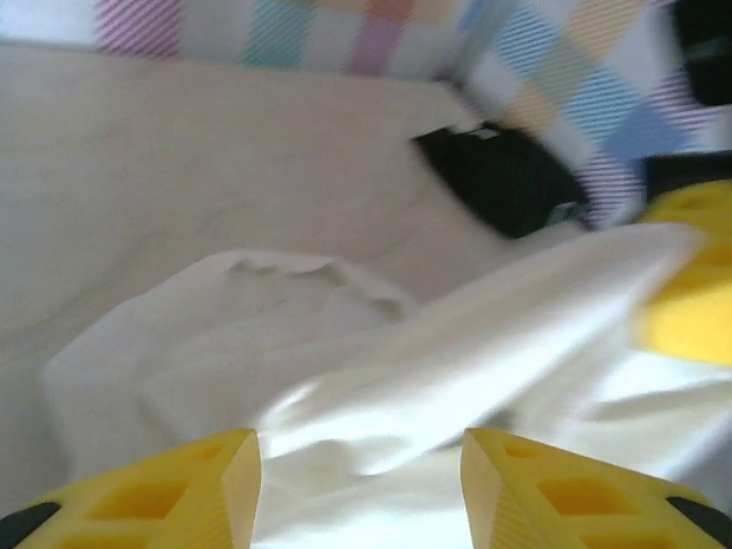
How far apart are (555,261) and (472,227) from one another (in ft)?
1.47

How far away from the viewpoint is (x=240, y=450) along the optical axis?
80 mm

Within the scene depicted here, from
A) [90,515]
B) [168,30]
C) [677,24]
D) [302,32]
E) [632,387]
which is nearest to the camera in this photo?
[90,515]

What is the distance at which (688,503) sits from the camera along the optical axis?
63 millimetres

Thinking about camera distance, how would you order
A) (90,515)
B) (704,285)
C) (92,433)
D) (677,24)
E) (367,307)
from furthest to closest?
(367,307), (92,433), (677,24), (704,285), (90,515)

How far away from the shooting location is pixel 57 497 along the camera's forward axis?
0.213 feet

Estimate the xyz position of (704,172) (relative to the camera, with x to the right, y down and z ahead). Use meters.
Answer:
(0.125, -0.038, 0.172)

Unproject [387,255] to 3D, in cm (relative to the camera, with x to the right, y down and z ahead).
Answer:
(2.2, -1.9, 47.5)

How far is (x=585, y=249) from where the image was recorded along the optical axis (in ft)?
0.45

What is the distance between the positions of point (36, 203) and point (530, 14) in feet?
2.50

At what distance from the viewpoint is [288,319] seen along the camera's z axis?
375 mm

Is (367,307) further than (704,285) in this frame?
Yes

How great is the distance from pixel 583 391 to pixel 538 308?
3.3cm

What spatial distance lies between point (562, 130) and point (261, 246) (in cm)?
58.0

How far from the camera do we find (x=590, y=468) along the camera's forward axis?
0.239ft

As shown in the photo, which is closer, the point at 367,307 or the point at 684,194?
the point at 684,194

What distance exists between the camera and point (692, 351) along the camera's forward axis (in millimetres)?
129

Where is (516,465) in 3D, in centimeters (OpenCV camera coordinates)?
(2.4, 3.0, 7.3)

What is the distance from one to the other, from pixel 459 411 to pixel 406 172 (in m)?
0.49

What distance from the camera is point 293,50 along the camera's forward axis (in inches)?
25.27

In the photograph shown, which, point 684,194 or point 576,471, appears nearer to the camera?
point 576,471

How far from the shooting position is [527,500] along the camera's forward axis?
0.211ft

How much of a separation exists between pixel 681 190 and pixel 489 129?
0.59 metres
